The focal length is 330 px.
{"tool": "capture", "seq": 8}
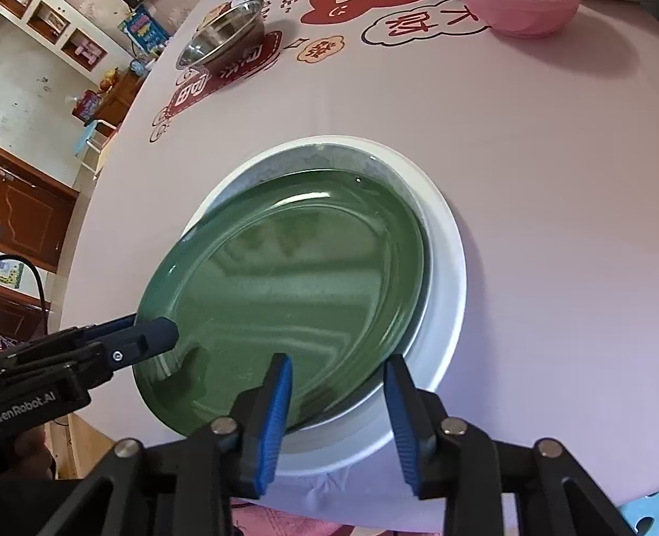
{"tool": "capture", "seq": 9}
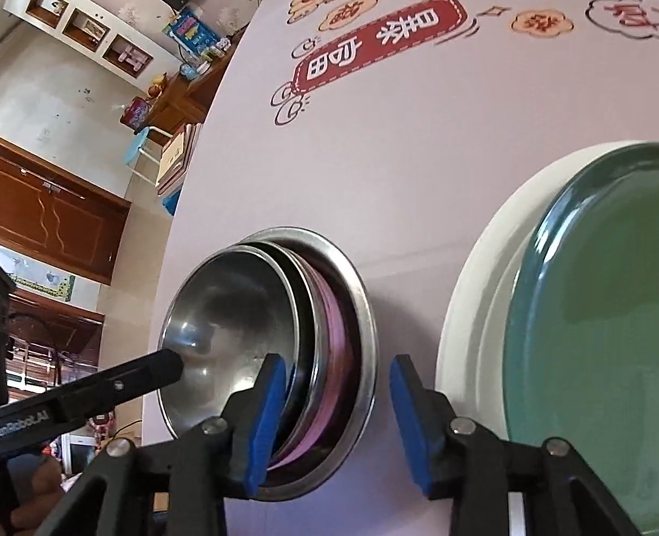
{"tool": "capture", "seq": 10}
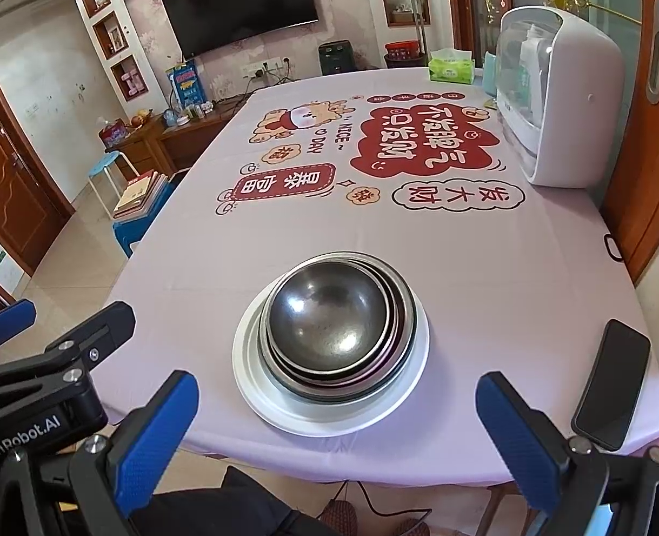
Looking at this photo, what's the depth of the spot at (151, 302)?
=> about 49 centimeters
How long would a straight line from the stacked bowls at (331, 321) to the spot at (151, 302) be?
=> about 36 centimeters
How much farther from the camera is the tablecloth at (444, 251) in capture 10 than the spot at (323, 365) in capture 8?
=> 28 centimeters
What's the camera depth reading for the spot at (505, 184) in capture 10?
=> about 49 centimeters
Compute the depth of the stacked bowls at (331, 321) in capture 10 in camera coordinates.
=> about 30 centimeters
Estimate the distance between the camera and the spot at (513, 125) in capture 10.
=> about 46 centimeters
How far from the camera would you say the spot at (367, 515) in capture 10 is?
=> about 78 centimeters
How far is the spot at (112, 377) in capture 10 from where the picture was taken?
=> about 41 centimeters
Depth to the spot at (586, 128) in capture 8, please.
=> about 16 centimeters
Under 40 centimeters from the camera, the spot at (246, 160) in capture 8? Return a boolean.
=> true
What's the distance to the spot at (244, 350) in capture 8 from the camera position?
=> about 17 centimeters
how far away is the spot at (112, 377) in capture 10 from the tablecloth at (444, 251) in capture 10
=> about 53 centimeters
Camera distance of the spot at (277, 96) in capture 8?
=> about 30 centimeters
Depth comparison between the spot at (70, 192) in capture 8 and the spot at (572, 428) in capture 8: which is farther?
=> the spot at (70, 192) in capture 8
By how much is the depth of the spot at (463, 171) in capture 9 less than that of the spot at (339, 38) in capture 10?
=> 169 centimeters
